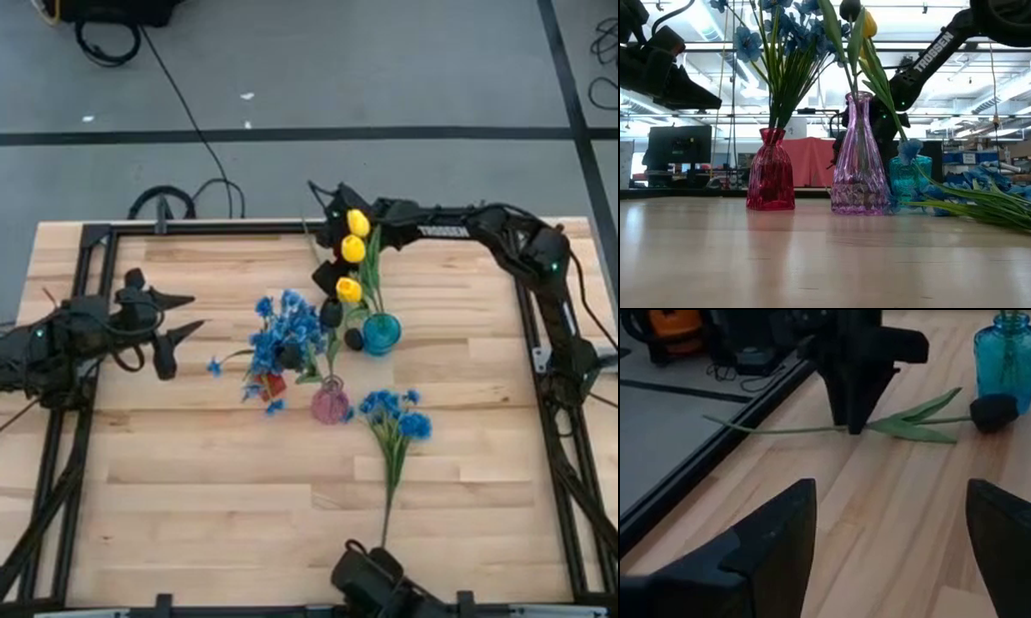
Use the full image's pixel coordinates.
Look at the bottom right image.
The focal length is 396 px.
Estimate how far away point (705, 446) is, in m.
0.42
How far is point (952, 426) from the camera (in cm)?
41.7
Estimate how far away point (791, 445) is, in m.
0.43
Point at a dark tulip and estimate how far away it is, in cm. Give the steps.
Pixel: (995, 411)
Edges: (971, 419), (1016, 404)
Apparent size = sqrt((1016 - 971)^2 + (419 - 404)^2) = 47 px
Physical size ≈ 4.6 cm
Distance = focal length * physical size / apparent size = 396 * 4.6 / 47 = 38.8 cm
